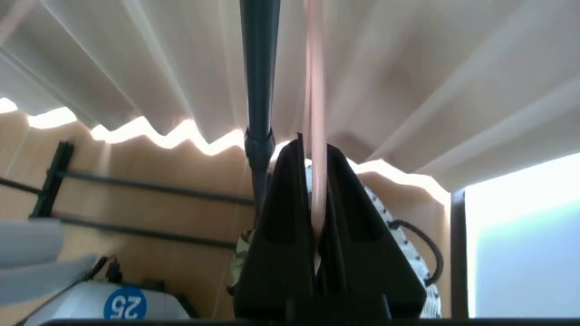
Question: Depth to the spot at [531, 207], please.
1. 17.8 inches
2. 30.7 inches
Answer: 2

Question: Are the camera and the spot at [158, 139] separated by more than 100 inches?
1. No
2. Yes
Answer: 1

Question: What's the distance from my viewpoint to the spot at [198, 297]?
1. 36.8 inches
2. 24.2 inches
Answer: 1

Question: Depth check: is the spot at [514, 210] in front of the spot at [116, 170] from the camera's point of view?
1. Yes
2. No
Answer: 1

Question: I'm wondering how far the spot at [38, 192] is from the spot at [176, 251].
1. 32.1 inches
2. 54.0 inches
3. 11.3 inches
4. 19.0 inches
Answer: 4

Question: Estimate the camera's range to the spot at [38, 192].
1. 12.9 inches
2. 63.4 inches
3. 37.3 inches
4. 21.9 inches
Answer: 3

